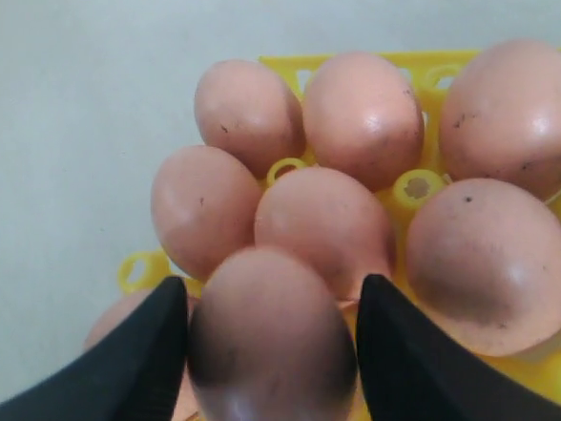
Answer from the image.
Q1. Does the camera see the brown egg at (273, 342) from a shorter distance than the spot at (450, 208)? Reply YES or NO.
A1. YES

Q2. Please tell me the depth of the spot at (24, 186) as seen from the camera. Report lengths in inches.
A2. 12.3

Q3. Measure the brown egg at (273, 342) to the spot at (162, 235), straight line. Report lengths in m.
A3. 0.080

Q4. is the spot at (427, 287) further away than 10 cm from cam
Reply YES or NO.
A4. YES

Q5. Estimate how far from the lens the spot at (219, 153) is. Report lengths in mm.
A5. 172

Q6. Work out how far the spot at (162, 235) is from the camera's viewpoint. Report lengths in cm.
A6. 16.7

